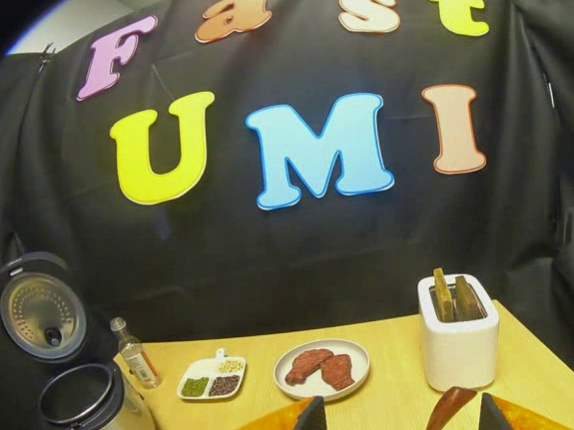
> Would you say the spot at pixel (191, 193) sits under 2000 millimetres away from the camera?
Yes
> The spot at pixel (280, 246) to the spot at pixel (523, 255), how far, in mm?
735 millimetres
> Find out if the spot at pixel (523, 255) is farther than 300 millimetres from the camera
Yes
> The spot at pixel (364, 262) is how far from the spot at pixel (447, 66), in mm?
717 millimetres
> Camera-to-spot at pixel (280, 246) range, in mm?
842 millimetres
